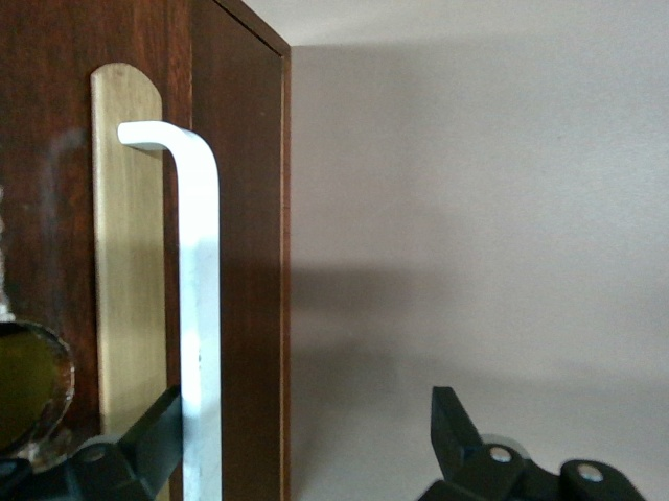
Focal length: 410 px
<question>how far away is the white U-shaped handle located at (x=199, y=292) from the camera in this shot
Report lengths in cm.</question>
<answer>about 13.5 cm</answer>
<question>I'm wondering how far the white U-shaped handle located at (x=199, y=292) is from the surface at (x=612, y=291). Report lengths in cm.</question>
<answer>about 21.7 cm</answer>
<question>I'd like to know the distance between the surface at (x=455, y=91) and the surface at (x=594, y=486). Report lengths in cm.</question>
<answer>about 21.8 cm</answer>
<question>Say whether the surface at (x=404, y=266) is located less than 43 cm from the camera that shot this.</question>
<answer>yes</answer>
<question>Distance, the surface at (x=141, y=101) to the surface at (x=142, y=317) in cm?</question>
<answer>about 8.1 cm</answer>
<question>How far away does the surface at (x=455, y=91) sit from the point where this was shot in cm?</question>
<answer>about 24.6 cm</answer>
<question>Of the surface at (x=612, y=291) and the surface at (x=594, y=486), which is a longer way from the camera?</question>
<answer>the surface at (x=612, y=291)</answer>
